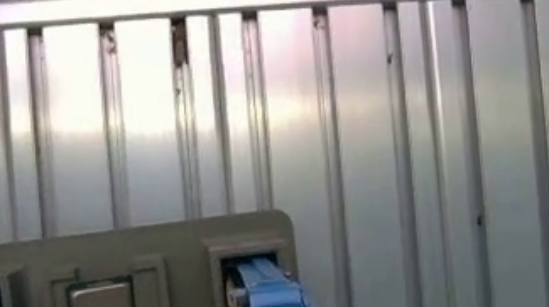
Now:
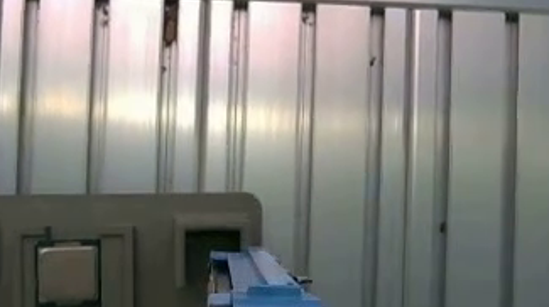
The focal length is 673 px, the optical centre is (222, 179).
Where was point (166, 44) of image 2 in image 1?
[177, 65]
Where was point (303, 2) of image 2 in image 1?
[312, 6]
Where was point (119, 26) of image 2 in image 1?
[127, 52]
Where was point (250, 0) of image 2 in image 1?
[259, 11]
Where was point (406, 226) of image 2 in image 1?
[443, 223]
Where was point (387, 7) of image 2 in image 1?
[399, 2]
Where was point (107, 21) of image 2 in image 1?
[114, 48]
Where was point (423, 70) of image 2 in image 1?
[442, 61]
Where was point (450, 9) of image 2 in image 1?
out of view
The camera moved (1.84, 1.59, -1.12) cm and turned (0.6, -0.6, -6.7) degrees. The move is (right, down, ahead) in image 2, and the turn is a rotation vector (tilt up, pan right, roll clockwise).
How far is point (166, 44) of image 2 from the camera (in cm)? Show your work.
Match in image 1: (177, 65)
Lens distortion: small
Without the rotation = (177, 65) rotated by (-0.6, 0.6, 6.7) degrees = (197, 68)
Disparity in x = 197 − 166 = 31 px
Pixels from centre = 197 − 222 = -25 px
Depth = (focal length × move right − pixels from centre × move ahead) ÷ disparity = (673 × 1.84 − (-25) × (-1.12)) ÷ 31 = (1238.32 − 28) ÷ 31 = 1210.32 ÷ 31 = 39.0 cm
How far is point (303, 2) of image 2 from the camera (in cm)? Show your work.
Match in image 1: (312, 6)
Lens distortion: small
Without the rotation = (312, 6) rotated by (-0.6, 0.6, 6.7) degrees = (338, 25)
Disparity in x = 338 − 303 = 35 px
Pixels from centre = 338 − 222 = 116 px
Depth = (focal length × move right − pixels from centre × move ahead) ÷ disparity = (673 × 1.84 − 116 × (-1.12)) ÷ 35 = (1238.32 − (-129.92)) ÷ 35 = 1368.24 ÷ 35 = 39.1 cm
